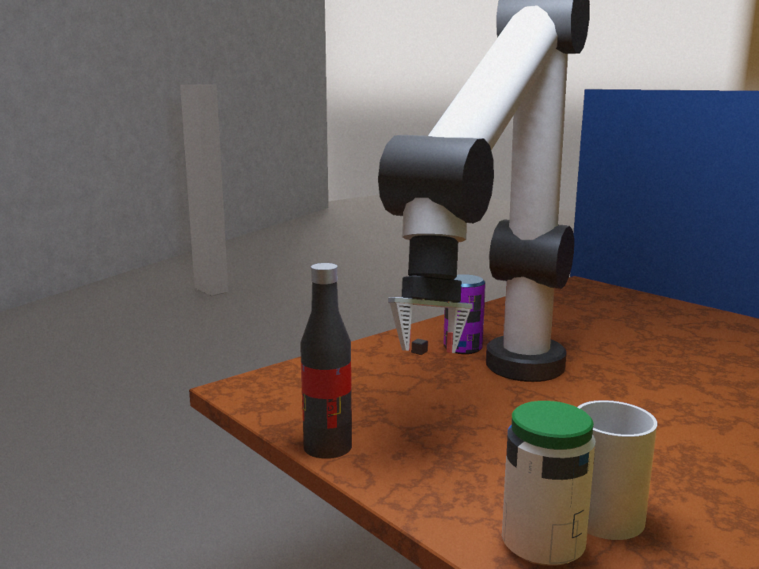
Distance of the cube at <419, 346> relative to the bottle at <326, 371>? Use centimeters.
37.7
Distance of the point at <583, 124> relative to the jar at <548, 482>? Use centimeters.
112.4
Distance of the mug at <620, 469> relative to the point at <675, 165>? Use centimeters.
93.8
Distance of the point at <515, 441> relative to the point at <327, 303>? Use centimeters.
27.6
